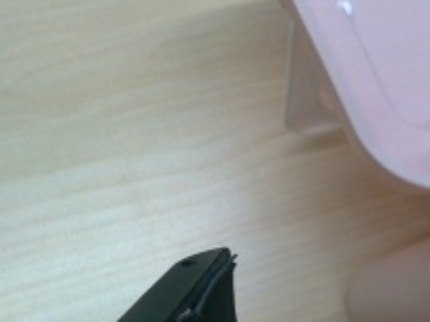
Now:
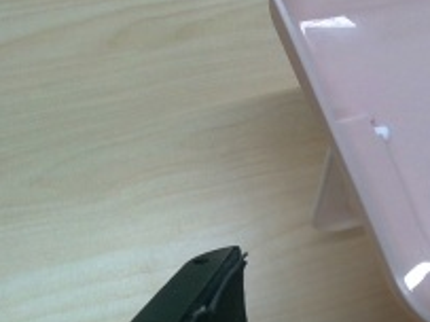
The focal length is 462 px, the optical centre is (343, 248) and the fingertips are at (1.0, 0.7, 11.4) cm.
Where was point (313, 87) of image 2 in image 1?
out of view
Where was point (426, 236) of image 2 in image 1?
[394, 108]
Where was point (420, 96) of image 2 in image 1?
out of view
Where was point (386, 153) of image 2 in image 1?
[351, 29]
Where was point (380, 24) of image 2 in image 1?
out of view
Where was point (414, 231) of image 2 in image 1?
[382, 104]
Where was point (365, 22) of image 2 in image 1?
out of view
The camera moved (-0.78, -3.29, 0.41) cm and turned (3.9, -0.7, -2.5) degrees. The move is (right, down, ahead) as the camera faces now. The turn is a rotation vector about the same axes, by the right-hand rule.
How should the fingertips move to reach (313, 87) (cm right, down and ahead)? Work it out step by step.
In image 1: out of view, so can't triangulate
Depth ≈ 14.7 cm
Right of the camera = (x - centre x) * depth / focal length = (313 - 343) * 14.7 / 462 = -1.0 cm
Down from the camera = (y - centre y) * depth / focal length = (87 - 248) * 14.7 / 462 = -5.1 cm
From the fingertips = (right, down, depth) - fingertips = (-1.0, -5.1, 14.7) - (1.0, 0.7, 11.4) = (-2.0, -5.8, 3.3) cm
Between the fingers? no
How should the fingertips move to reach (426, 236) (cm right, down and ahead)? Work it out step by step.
In image 1: (394, 108)
Lens distortion: small
Corrected for the turn = (394, 108) rotated by (-3.9, 0.7, 2.5) degrees = (404, 144)
Disparity in y = 144 - 236 = -92 px
Pixels from centre = 144 - 248 = -104 px
Depth = (focal length * move down - pixels from centre * move ahead) / disparity = (462 * (-3.29) - (-104) * 0.41) / (-92) = (-1519.98 - (-42.64)) / (-92) = -1477.34 / (-92) = 16.1 cm
Right of the camera = (x - centre x) * depth / focal length = (426 - 343) * 16.1 / 462 = 2.9 cm
Down from the camera = (y - centre y) * depth / focal length = (236 - 248) * 16.1 / 462 = -0.4 cm
From the fingertips = (right, down, depth) - fingertips = (2.9, -0.4, 16.1) - (1.0, 0.7, 11.4) = (1.9, -1.1, 4.7) cm
Between the fingers? no
